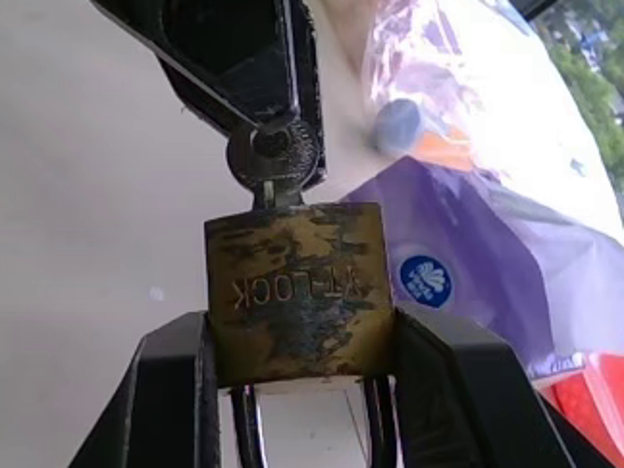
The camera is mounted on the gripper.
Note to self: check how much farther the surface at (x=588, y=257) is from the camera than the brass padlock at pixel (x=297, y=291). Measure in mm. 236
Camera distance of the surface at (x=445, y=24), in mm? 486
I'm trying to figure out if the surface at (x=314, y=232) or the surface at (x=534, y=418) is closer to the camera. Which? surface at (x=534, y=418)
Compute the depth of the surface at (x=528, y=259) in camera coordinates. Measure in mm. 325
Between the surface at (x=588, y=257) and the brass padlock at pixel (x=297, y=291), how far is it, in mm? 263
